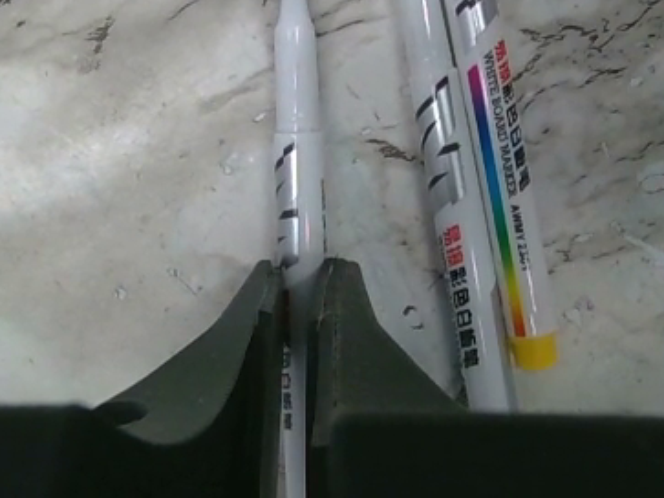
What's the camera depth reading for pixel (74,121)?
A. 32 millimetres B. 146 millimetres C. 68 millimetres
B.
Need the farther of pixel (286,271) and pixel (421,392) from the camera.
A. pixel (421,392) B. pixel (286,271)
B.
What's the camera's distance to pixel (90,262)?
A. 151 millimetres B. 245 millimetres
A.
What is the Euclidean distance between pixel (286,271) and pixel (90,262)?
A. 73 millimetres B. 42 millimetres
B.
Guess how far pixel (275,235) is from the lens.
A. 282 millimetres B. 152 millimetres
B.
